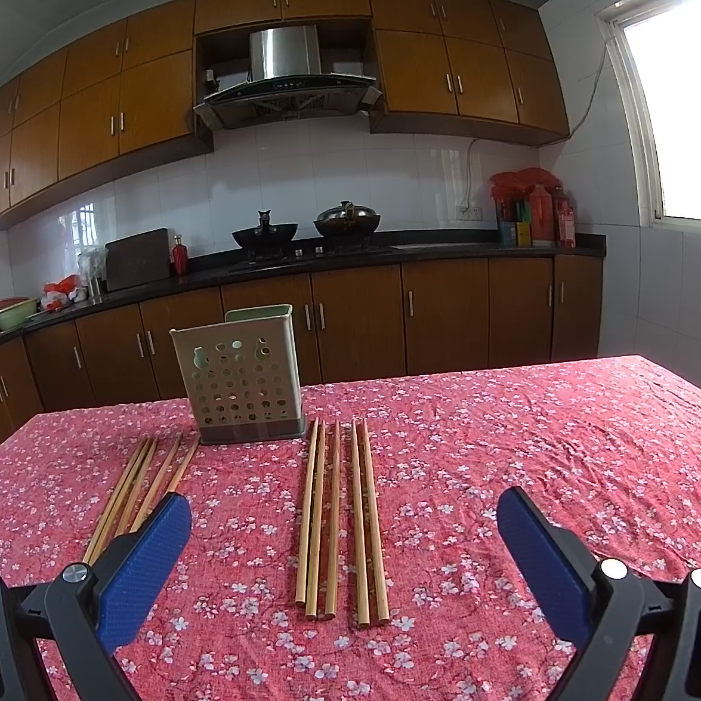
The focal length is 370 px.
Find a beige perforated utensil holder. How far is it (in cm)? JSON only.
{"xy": [237, 364], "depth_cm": 38.6}
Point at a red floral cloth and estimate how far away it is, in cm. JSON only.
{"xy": [218, 628], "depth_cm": 19.4}
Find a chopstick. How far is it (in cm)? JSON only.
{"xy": [320, 451], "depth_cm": 38.5}
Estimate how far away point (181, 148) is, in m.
1.476
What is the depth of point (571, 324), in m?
1.664
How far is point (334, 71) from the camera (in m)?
1.562
